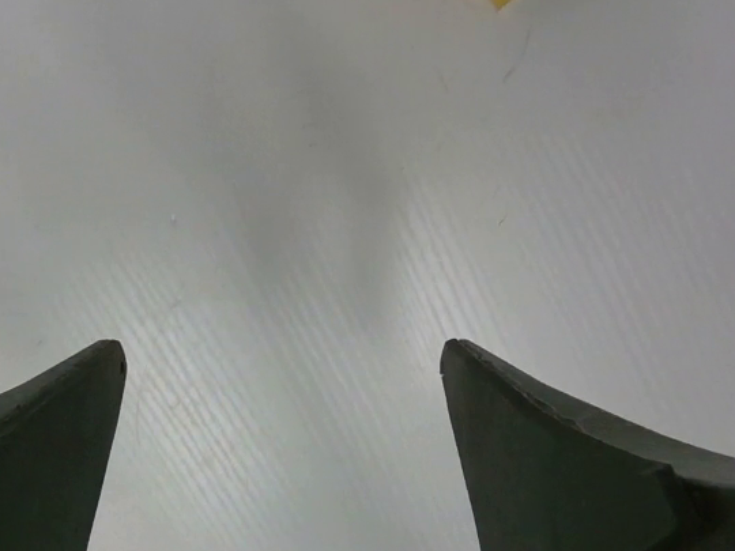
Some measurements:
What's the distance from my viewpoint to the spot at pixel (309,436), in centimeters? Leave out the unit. 24.0
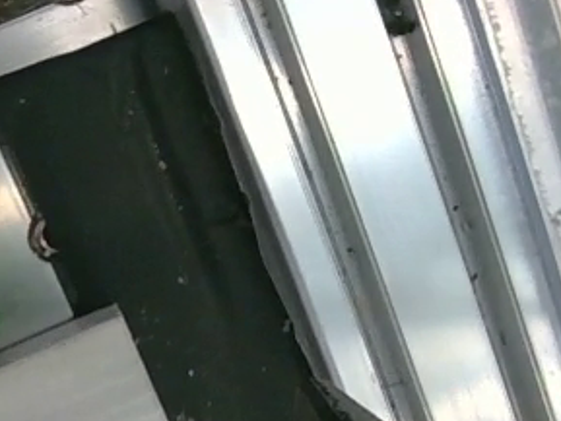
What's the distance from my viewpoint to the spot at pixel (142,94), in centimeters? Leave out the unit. 18.3
